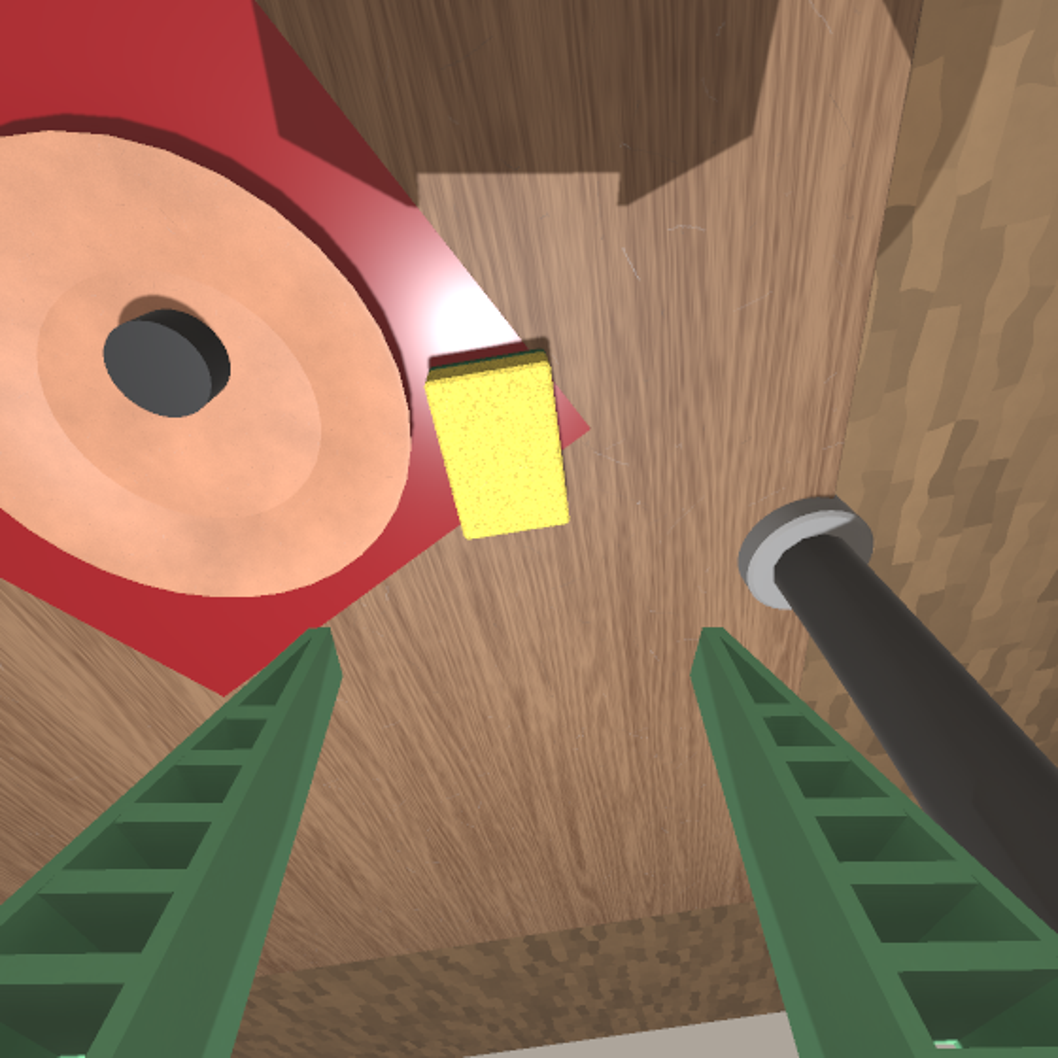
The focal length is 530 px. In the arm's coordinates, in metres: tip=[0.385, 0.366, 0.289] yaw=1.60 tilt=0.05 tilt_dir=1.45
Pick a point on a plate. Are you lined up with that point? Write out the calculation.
Plate: pixel (227, 465)
Going straight down, the gripper lands at: (496, 341)
Error right in the picture ≈ -0.164 m
Error up in the picture ≈ -0.072 m
Picture right, in the arm's axes = (cos(yaw), sin(yaw)) = (cos(1.60), sin(1.60)) = (-0.029, 1.000)
Picture up, in the arm's axes = (-sin(yaw), cos(yaw)) = (-1.000, -0.029)
Move = error right × picture right + error up × picture up = -0.164 × (-0.029, 1.000) + (-0.072) × (-1.000, -0.029) = (0.077, -0.162) m
Goal = tip + move = (0.385, 0.366) + (0.077, -0.162) = (0.462, 0.204) m
Distance to move = √(0.077² + (-0.162)²) = 0.179 m
Lined up (within 0.02 m)? 0.179 ≥ 0.02, so no
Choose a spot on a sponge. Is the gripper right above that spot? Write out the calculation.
Sponge: pixel (499, 443)
Going straight down, the gripper lands at: (496, 341)
Error right in the picture ≈ 0.001 m
Error up in the picture ≈ -0.049 m
Picture right, in the arm's axes = (cos(yaw), sin(yaw)) = (cos(1.60), sin(1.60)) = (-0.029, 1.000)
Picture up, in the arm's axes = (-sin(yaw), cos(yaw)) = (-1.000, -0.029)
Move = error right × picture right + error up × picture up = 0.001 × (-0.029, 1.000) + (-0.049) × (-1.000, -0.029) = (0.049, 0.002) m
Goal = tip + move = (0.385, 0.366) + (0.049, 0.002) = (0.434, 0.368) m
Distance to move = √(0.049² + 0.002²) = 0.049 m
Lined up (within 0.02 m)? 0.049 ≥ 0.02, so no
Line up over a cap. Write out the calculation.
Cap: pixel (167, 363)
Going straight down, the gripper lands at: (496, 341)
Error right in the picture ≈ -0.163 m
Error up in the picture ≈ -0.002 m
Picture right, in the arm's axes = (cos(yaw), sin(yaw)) = (cos(1.60), sin(1.60)) = (-0.029, 1.000)
Picture up, in the arm's axes = (-sin(yaw), cos(yaw)) = (-1.000, -0.029)
Move = error right × picture right + error up × picture up = -0.163 × (-0.029, 1.000) + (-0.002) × (-1.000, -0.029) = (0.007, -0.163) m
Goal = tip + move = (0.385, 0.366) + (0.007, -0.163) = (0.392, 0.203) m
Distance to move = √(0.007² + (-0.163)²) = 0.163 m
Already lined up (within 0.02 m)? 0.163 ≥ 0.02, so no
